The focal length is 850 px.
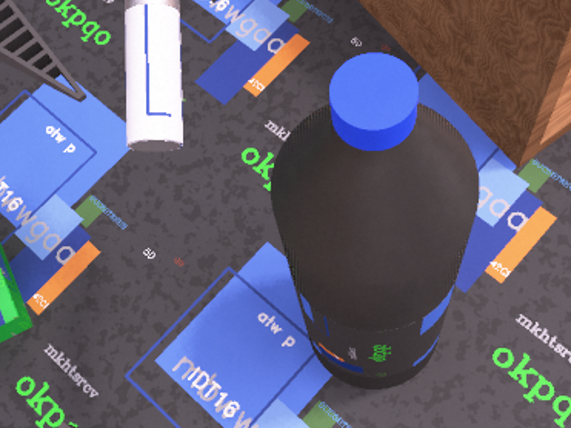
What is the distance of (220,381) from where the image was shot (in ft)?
1.872

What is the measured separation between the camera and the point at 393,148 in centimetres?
29.8

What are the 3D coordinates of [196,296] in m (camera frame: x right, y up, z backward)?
(-0.063, -0.058, -0.594)

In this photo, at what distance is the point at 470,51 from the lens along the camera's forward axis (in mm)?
562

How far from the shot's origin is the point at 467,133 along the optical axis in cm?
62.2

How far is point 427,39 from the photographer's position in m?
0.608

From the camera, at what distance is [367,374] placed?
0.515 meters

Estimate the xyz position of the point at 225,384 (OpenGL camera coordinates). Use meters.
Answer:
(-0.040, -0.114, -0.569)

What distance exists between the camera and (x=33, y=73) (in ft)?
0.892

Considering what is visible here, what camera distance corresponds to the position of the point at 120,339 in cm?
58.8

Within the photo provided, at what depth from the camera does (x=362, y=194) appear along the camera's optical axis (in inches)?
12.43

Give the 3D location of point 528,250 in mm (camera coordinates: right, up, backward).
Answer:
(166, -25, -585)
